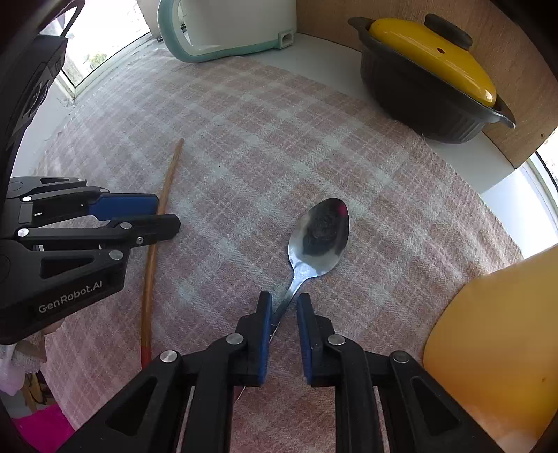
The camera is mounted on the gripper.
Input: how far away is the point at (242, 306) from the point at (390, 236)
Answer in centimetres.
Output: 10.9 cm.
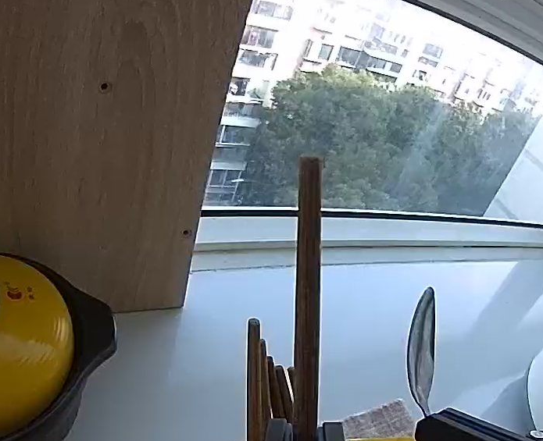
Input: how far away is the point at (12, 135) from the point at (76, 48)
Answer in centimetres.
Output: 7.3 cm.
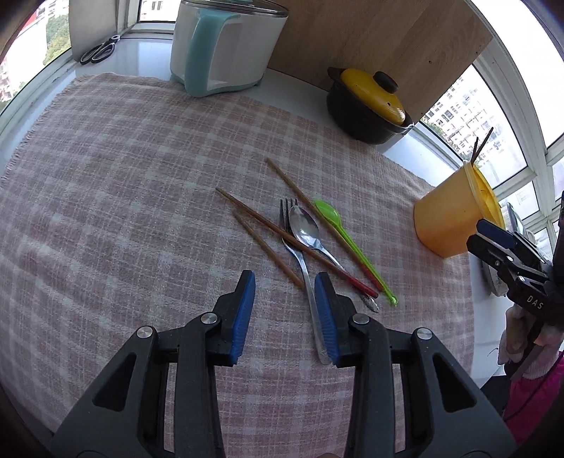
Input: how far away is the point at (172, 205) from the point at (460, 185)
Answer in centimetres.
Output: 37.7 cm.
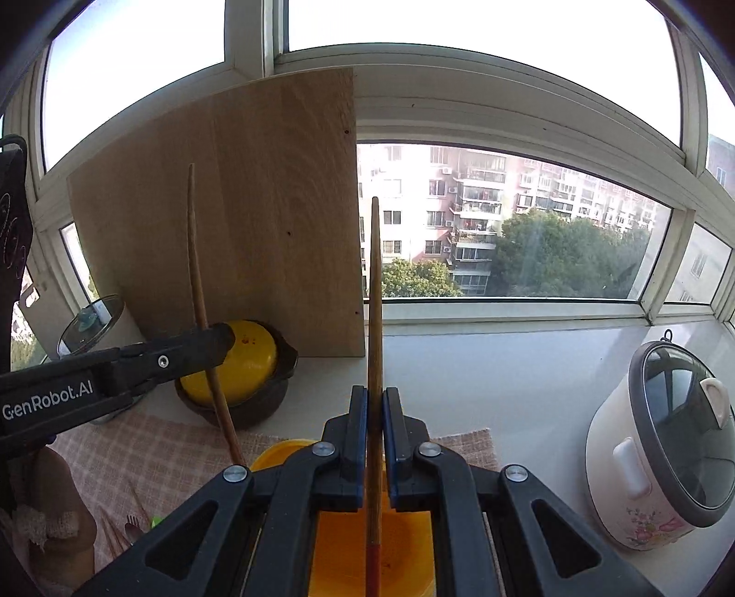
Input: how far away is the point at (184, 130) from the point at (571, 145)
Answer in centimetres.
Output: 52.2 cm.
